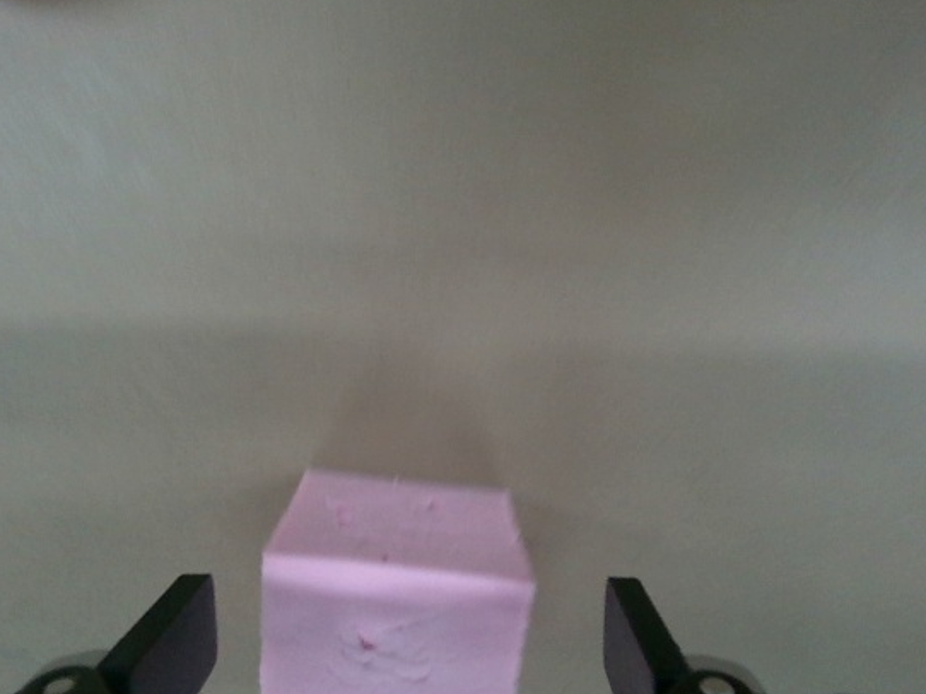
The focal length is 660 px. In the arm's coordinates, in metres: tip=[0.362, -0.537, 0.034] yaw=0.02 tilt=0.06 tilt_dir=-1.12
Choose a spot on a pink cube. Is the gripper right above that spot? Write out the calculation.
Pink cube: at (397, 633)
Where the gripper would land: (409, 614)
Offset right in the image ≈ -0.002 m
Offset up in the image ≈ 0.006 m, after correcting for the viewing angle (in raw pixels, the point is below the landing spot)
Image right, in the arm's axes = (cos(yaw), sin(yaw)) = (cos(0.02), sin(0.02)) = (1.000, 0.020)
Image up, in the arm's axes = (-sin(yaw), cos(yaw)) = (-0.020, 1.000)
Move = offset right × image right + offset up × image up = -0.002 × (1.000, 0.020) + 0.006 × (-0.020, 1.000) = (-0.002, 0.006) m
New position = tip + move = (0.362, -0.537) + (-0.002, 0.006) = (0.360, -0.531) m
Length of the move = √((-0.002)² + 0.006²) = 0.006 m
Lined up (within 0.02 m)? 0.006 < 0.02, so yes
